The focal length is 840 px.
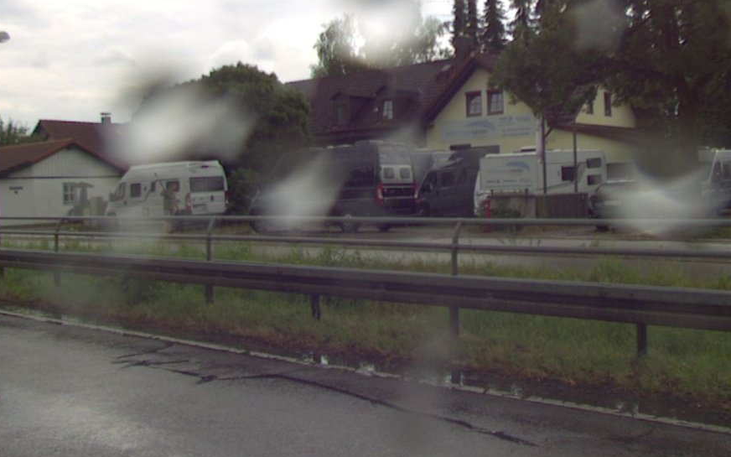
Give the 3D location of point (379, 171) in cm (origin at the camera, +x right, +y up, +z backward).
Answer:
(42, 172, -2579)

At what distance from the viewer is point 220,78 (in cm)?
3580

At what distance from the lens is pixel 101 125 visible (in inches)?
2557

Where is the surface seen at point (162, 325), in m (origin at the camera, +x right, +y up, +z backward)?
(-2.49, -1.16, -10.24)

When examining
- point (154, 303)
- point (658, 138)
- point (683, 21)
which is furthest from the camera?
point (658, 138)

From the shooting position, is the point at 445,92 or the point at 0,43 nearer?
the point at 0,43

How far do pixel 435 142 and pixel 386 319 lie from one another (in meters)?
30.2

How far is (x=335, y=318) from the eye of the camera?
9.28 m

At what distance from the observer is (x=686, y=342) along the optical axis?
8.13 metres

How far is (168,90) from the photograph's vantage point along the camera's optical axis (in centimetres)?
3816

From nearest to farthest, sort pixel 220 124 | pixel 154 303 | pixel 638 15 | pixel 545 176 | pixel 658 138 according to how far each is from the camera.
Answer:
pixel 154 303
pixel 638 15
pixel 545 176
pixel 220 124
pixel 658 138

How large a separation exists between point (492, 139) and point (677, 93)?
17437 mm

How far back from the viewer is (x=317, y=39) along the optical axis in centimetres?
7073

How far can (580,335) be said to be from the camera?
853 centimetres

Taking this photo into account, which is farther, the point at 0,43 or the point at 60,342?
the point at 0,43

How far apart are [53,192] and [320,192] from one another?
25543mm

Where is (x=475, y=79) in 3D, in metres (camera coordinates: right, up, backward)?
(5.04, 6.64, -38.10)

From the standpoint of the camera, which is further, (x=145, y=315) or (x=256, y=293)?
(x=256, y=293)

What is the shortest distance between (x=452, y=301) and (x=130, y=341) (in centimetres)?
546

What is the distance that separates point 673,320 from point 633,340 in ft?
4.99

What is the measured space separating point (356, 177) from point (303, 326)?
1866 cm

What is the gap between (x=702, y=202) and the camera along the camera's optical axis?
20.4 meters

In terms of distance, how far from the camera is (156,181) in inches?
1266
